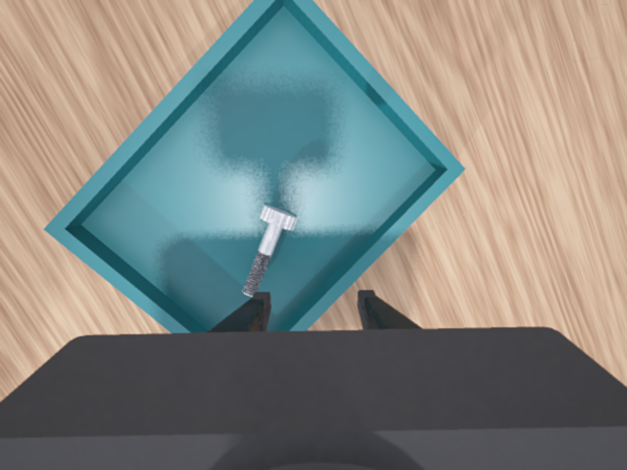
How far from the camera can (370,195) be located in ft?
0.674

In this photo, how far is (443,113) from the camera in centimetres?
20.5

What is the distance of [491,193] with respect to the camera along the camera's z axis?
0.705ft

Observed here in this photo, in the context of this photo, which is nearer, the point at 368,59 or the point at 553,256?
the point at 368,59

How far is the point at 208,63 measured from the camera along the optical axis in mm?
173

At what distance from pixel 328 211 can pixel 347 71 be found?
73mm

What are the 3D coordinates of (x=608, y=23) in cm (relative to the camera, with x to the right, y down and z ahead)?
(16.3, -11.7, 20.6)

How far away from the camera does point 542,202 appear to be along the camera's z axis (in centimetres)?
21.8

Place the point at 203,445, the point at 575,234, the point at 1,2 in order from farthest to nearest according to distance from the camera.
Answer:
the point at 575,234
the point at 1,2
the point at 203,445

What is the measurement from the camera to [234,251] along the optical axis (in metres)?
0.203

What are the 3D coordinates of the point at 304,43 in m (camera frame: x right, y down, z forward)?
(-0.005, -0.098, 0.190)

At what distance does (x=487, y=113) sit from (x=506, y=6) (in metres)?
0.055

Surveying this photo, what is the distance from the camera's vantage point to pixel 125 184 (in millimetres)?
193

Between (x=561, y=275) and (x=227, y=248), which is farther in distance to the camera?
(x=561, y=275)

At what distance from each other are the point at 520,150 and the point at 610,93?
0.198 feet

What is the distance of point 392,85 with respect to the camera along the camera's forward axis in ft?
0.657

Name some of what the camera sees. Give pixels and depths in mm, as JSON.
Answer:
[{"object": "tray", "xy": [249, 151], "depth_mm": 196}, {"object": "bolt", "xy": [267, 244], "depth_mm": 191}]
